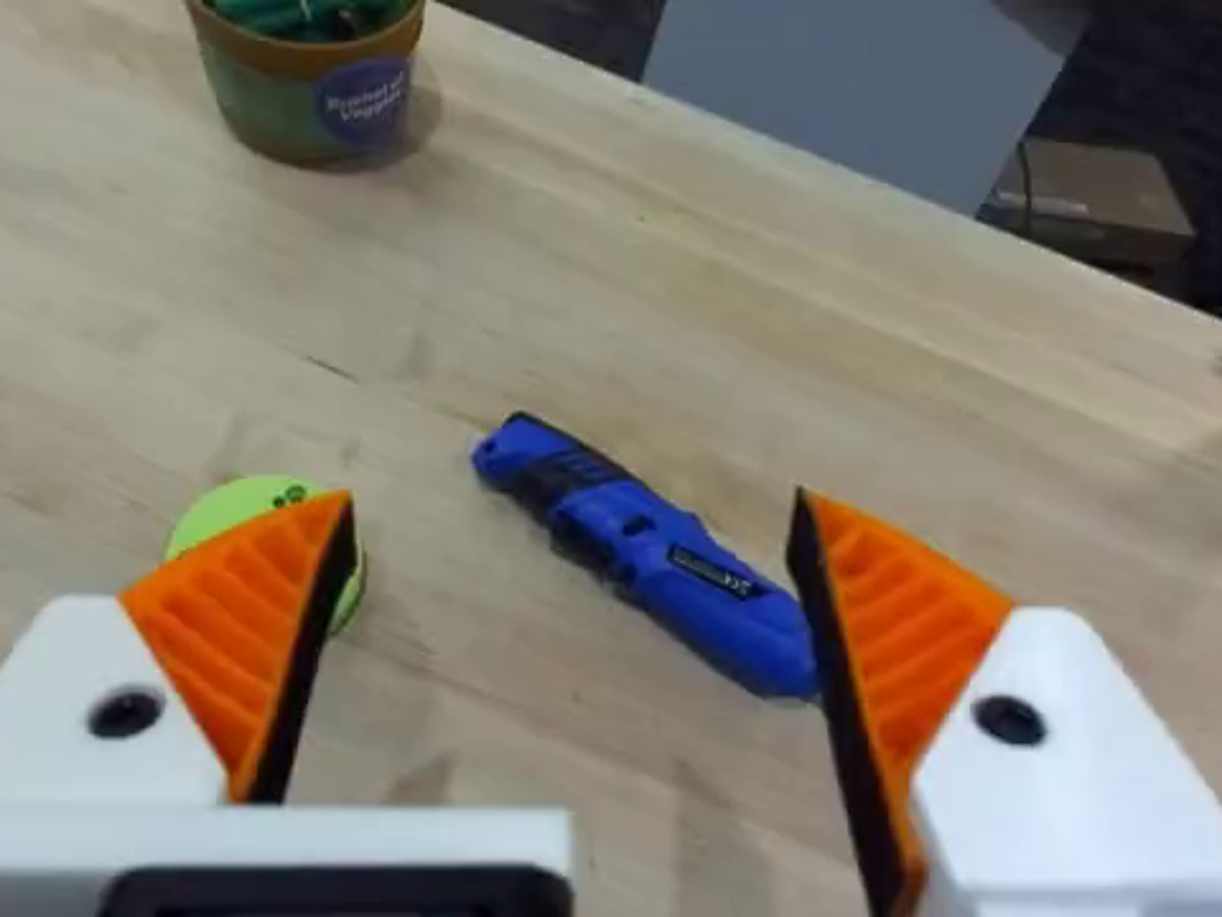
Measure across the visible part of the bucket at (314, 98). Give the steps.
Physical size: about 11.6 cm
Opposite edges: (210, 82), (411, 82)
Apparent size = 411 - 210 = 201 px
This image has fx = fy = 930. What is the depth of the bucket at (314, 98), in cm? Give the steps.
Distance from the camera = focal length * physical size / apparent size = 930 * 11.6 / 201 = 53.7 cm
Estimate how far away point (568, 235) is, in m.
0.59
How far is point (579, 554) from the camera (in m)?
0.47
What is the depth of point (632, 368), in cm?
54.9
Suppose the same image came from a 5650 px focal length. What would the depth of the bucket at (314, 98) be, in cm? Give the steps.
Distance from the camera = focal length * physical size / apparent size = 5650 * 11.6 / 201 = 326.1 cm
